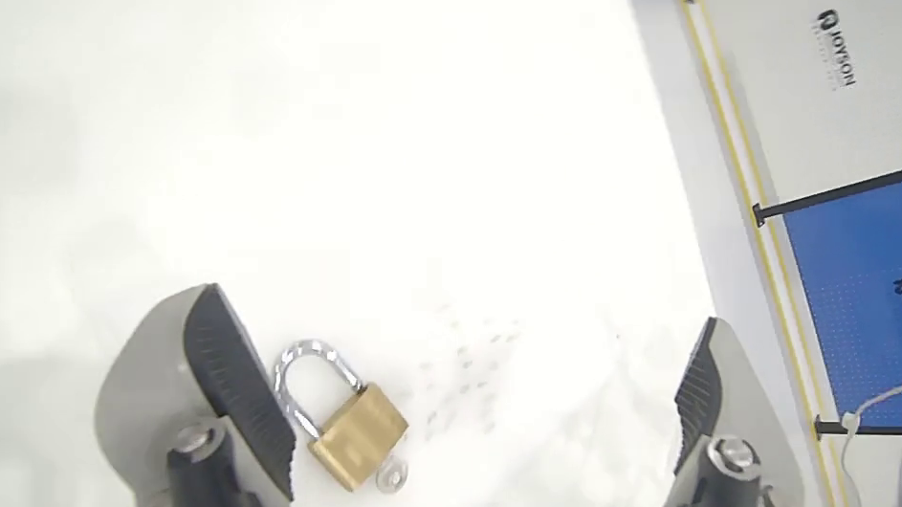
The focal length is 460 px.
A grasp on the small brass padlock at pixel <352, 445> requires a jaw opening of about 3.8 cm.
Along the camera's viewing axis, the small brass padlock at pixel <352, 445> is 23.4 cm out.
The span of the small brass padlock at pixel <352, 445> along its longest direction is 7.8 cm.
